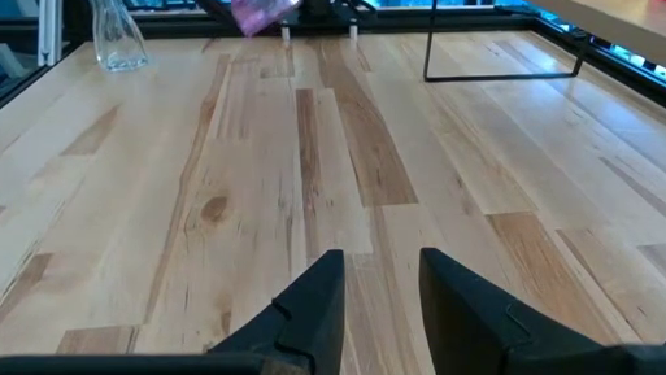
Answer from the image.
measured distance the surface at column 531, row 68 to the surface at column 355, row 199 - 15.1in
the surface at column 273, row 18 observed depth - 17.4in
camera proximity the surface at column 355, row 199 vs the surface at column 531, row 68 - The surface at column 355, row 199
spatial distance the surface at column 235, row 253 to the surface at column 112, row 280 - 3.0in
the surface at column 112, row 280 depth (from camera) - 10.2in
depth of the surface at column 142, row 282 - 10.2in
